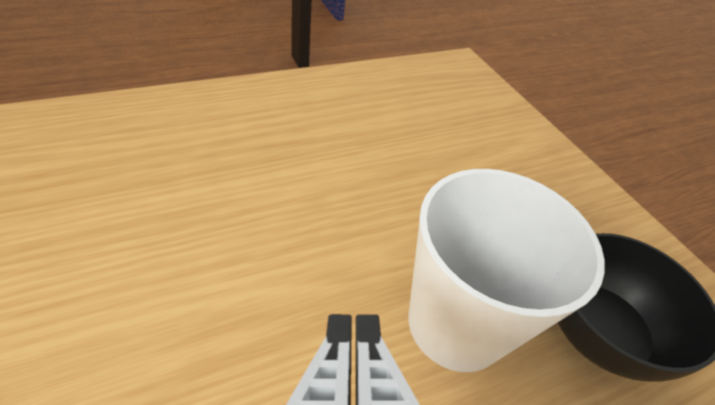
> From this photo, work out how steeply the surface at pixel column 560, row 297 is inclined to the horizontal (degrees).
82°
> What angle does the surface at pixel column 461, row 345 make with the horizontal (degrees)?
82°
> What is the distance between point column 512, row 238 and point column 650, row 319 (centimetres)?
11.2 centimetres
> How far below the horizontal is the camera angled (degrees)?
47°
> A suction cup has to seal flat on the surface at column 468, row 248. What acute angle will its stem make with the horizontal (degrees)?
9°
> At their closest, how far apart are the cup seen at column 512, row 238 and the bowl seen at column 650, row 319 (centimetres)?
1.4 centimetres
